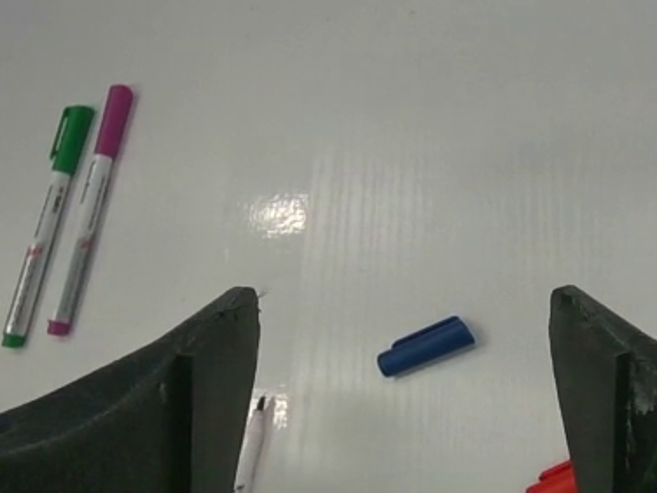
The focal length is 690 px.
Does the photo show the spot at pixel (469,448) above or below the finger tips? Below.
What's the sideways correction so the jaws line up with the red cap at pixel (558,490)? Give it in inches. 2.2in right.
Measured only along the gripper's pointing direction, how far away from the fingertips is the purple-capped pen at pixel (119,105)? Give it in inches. 8.4in.
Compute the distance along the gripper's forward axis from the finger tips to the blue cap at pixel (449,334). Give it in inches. 2.4in.
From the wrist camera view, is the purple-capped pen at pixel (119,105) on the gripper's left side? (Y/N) Y.
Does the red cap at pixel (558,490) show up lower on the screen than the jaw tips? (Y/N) Y.
